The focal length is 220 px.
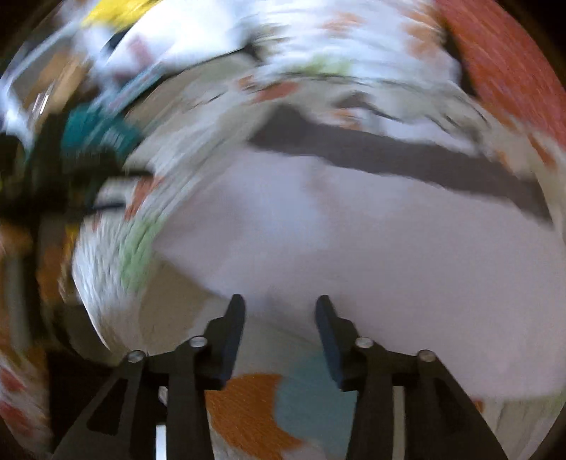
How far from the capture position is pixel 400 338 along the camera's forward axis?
96mm

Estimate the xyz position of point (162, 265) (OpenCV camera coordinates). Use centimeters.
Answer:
(-9.5, 1.7, 15.8)

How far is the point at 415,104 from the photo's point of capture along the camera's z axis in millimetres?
192

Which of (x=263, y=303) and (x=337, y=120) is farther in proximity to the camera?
(x=337, y=120)

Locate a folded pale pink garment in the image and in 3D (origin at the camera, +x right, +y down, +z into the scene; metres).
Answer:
[354, 226], at (0.048, -0.011, 0.135)

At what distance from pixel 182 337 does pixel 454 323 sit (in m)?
0.17

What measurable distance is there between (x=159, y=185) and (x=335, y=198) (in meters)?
0.19

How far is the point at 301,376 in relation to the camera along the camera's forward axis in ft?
0.34

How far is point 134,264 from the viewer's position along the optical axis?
166 millimetres

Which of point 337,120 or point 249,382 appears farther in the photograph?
point 337,120

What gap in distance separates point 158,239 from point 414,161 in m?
0.23

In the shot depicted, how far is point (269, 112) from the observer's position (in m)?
0.24

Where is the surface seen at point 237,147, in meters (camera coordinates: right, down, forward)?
(-0.045, -0.102, 0.212)

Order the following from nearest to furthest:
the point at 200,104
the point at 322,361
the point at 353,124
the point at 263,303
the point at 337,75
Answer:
1. the point at 322,361
2. the point at 263,303
3. the point at 353,124
4. the point at 337,75
5. the point at 200,104

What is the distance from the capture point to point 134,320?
14.1 centimetres

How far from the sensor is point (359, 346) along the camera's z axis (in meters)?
0.07

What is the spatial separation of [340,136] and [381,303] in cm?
15.2

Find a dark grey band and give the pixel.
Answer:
(407,159)

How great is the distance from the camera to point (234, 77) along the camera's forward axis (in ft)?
1.15
